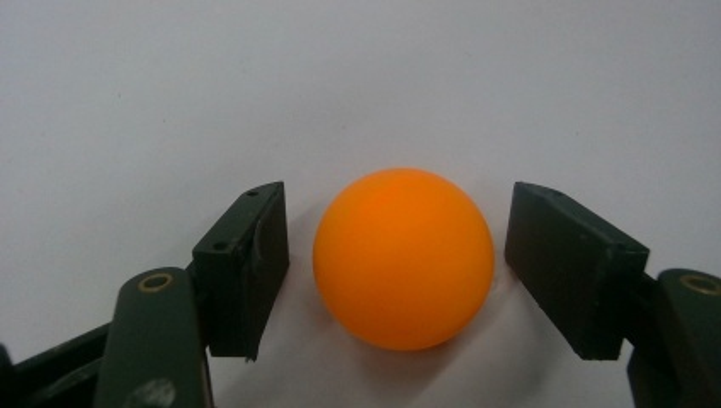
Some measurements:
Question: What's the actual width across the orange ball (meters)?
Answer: 0.038 metres

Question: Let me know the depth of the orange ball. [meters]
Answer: 0.071 metres

